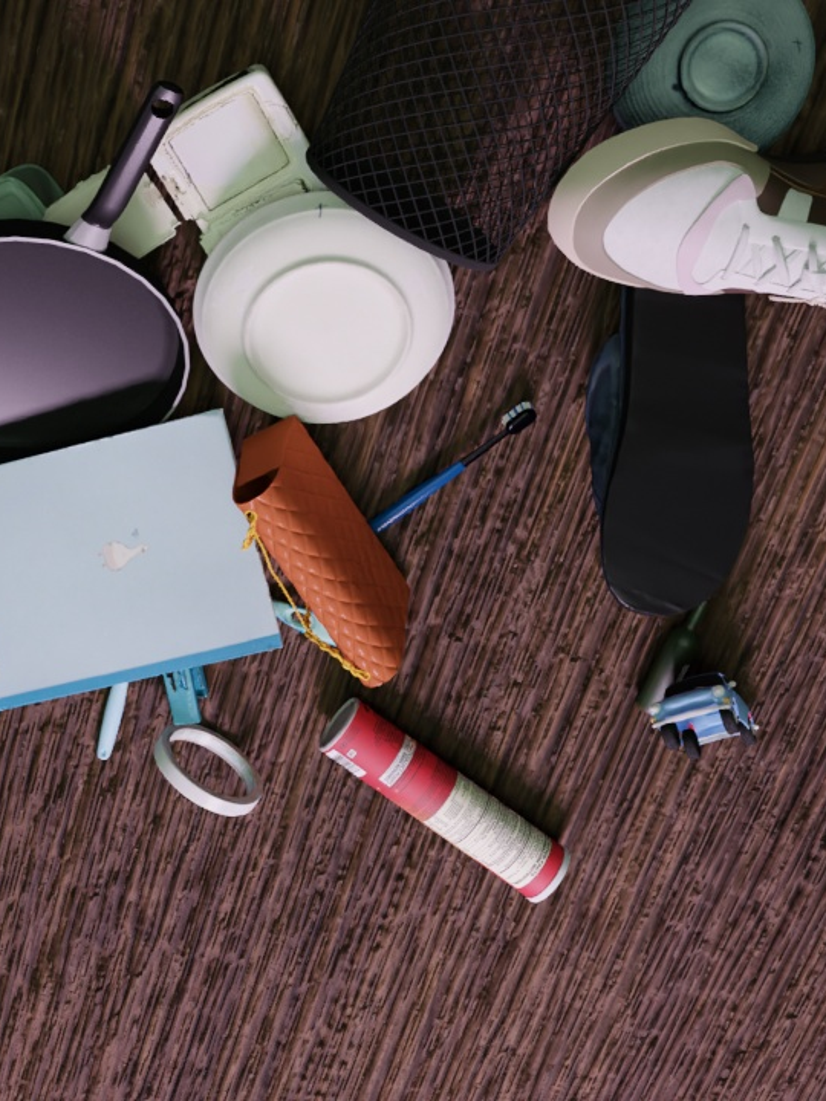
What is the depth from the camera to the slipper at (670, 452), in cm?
98.5
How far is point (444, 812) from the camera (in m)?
1.087
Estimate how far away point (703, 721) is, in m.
1.002
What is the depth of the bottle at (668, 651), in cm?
106.8
